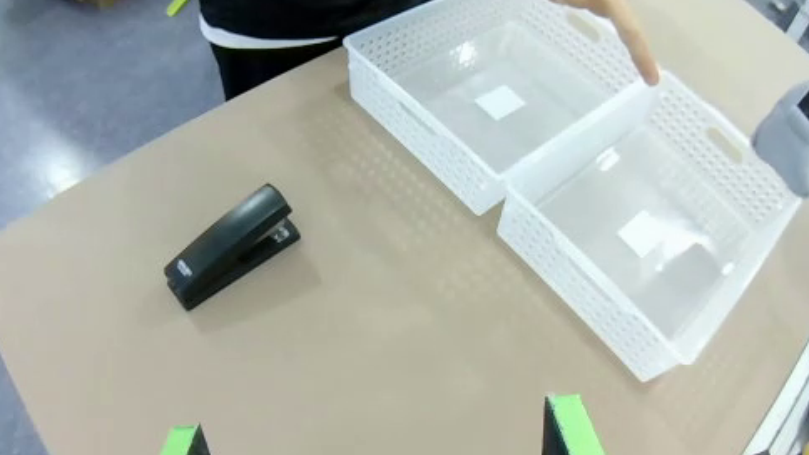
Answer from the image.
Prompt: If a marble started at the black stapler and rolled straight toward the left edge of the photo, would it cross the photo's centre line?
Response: no

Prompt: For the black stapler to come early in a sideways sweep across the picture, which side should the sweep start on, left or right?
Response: left

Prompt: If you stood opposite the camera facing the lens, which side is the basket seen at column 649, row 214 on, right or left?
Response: left

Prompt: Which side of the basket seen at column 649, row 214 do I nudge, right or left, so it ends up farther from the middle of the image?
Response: left

